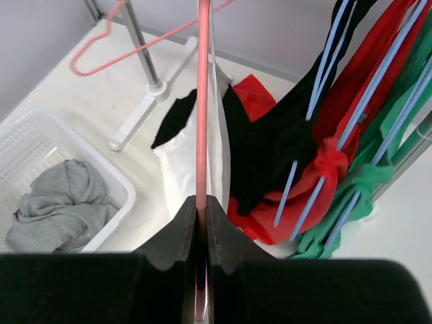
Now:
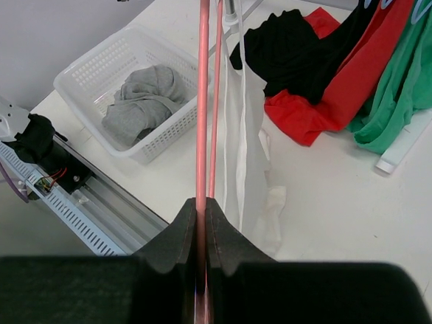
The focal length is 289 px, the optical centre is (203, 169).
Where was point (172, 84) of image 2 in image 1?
[88, 185]
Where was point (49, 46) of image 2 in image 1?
out of view
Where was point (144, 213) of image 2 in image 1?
out of view
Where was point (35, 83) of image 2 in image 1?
out of view
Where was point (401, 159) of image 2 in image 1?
hidden
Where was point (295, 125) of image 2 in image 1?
hidden
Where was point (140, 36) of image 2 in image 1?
[48, 120]
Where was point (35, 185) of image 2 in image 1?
out of view
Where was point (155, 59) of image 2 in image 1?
[69, 145]
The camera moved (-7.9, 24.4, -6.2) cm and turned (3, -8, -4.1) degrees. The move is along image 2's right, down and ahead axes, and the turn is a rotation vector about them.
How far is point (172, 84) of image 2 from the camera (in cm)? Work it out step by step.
In image 1: (88, 185)
Lens distortion: small
Corrected for the turn = (88, 185) rotated by (-3, 8, 4.1) degrees = (131, 193)
Disparity in y = 193 − 84 = 109 px
Pixels from centre = 193 − 169 = 24 px
Depth = (focal length × move down − pixels from centre × move ahead) ÷ disparity = (289 × 24.4 − 24 × (-6.2)) ÷ 109 = (7051.6 − (-148.8)) ÷ 109 = 7200.4 ÷ 109 = 66.1 cm
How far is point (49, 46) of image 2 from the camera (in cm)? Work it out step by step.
In image 1: out of view, so can't triangulate
Depth ≈ 83.1 cm
